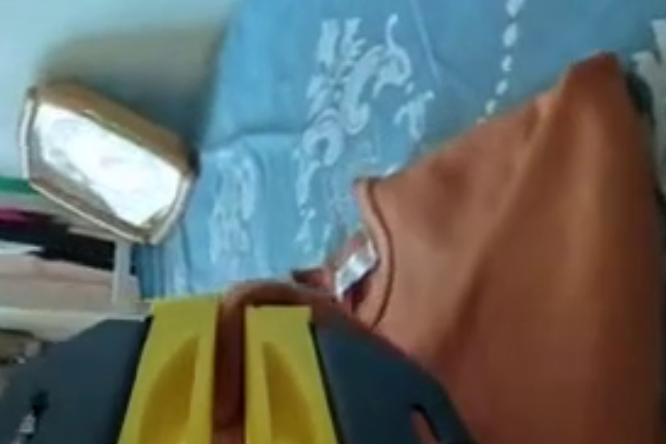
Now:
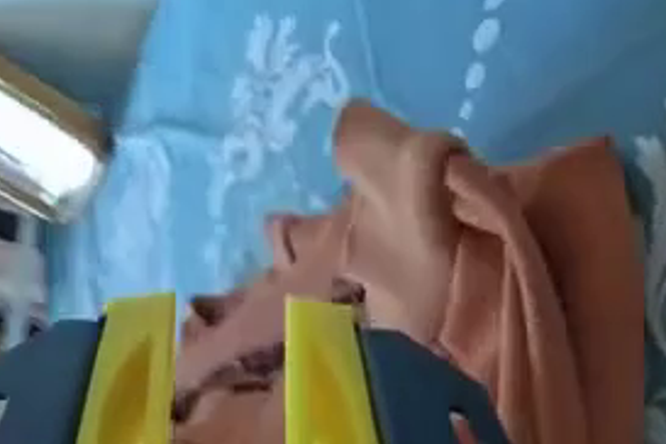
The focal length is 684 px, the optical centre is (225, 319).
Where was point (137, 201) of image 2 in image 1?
[228, 207]
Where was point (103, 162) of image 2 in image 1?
[190, 178]
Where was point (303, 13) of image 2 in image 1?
[365, 11]
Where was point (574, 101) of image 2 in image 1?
[586, 38]
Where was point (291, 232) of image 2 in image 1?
[376, 194]
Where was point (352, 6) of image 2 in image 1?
out of view
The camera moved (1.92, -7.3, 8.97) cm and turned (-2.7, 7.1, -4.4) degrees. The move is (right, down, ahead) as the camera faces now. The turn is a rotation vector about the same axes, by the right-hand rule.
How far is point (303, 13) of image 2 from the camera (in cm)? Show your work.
Same point in image 1: (365, 11)
Lens distortion: too large to triangulate
Estimated depth: about 65.7 cm
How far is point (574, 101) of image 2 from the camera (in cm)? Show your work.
Same point in image 1: (586, 38)
Lens distortion: too large to triangulate
Estimated depth: about 32.3 cm
